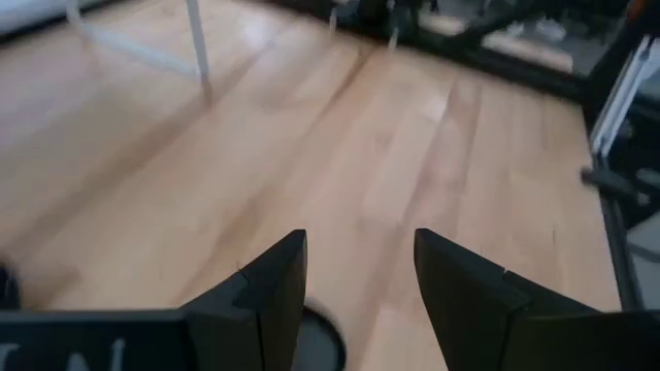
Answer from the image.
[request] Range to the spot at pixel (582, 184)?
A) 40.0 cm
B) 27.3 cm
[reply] A
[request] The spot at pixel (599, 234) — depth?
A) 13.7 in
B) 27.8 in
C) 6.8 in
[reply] A
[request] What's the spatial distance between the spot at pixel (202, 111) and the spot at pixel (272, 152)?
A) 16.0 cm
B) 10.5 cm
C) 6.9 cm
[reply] B
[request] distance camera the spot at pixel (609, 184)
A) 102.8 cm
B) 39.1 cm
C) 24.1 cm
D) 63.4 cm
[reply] B
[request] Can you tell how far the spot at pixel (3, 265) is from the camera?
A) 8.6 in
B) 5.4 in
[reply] A
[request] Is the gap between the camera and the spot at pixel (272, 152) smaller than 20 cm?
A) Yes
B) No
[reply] B
